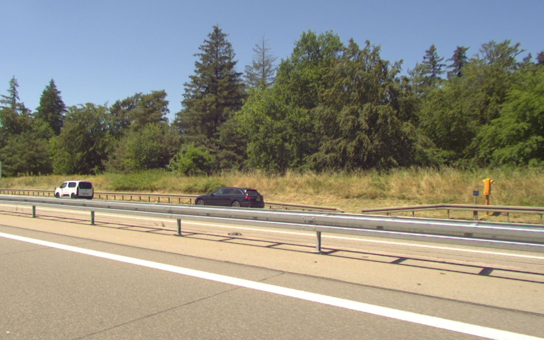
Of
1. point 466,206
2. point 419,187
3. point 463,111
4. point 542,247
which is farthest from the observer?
point 463,111

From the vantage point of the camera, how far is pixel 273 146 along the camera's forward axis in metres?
46.2

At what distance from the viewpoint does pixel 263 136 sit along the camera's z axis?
4679cm

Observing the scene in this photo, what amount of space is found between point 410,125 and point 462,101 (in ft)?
30.4

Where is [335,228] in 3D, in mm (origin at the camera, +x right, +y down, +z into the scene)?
(1134, 1049, 8128)

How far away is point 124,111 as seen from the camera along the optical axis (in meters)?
77.1

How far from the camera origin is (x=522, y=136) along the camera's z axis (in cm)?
3606

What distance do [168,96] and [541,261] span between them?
232 feet

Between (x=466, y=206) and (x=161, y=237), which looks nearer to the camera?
(x=161, y=237)

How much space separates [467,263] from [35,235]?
9.91 meters

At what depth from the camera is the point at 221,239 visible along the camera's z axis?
34.7 ft

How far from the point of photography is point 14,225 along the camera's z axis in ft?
42.2

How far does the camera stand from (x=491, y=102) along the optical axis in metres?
40.2

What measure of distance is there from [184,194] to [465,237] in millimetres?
34177

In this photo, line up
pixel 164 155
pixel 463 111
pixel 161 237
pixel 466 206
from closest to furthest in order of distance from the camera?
pixel 161 237 < pixel 466 206 < pixel 463 111 < pixel 164 155

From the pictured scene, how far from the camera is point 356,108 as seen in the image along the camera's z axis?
43.7 m

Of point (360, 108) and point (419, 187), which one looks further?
point (360, 108)

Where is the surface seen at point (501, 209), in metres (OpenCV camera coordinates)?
(11.20, 1.93, 23.05)

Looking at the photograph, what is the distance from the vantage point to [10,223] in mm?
13559

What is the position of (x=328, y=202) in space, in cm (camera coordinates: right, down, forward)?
(381, 222, 3086)

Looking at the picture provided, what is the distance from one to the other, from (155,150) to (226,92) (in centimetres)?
1389

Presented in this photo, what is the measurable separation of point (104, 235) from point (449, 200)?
21443 millimetres

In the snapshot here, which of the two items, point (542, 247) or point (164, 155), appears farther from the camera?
point (164, 155)
